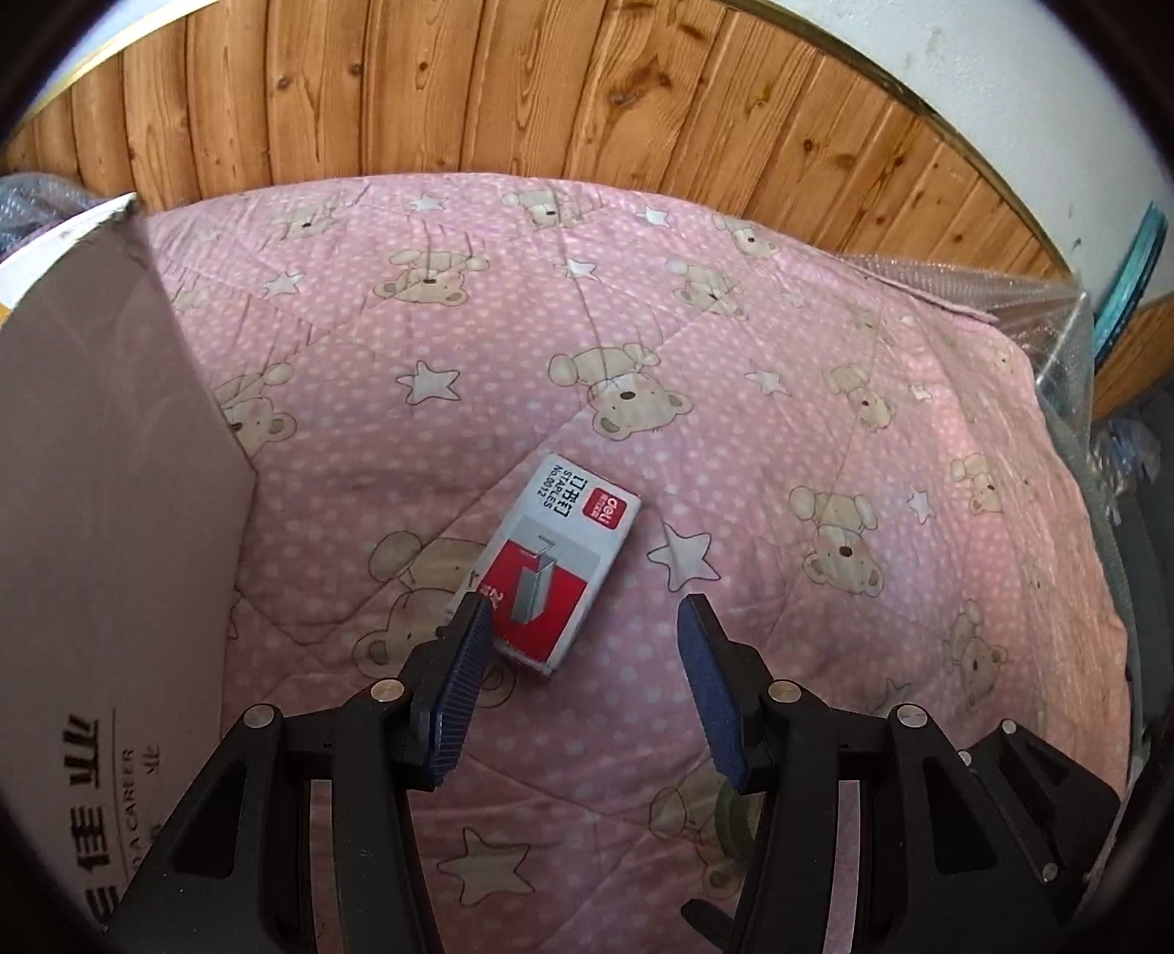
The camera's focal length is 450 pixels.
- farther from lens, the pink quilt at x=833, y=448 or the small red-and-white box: the pink quilt
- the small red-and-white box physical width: 37 millimetres
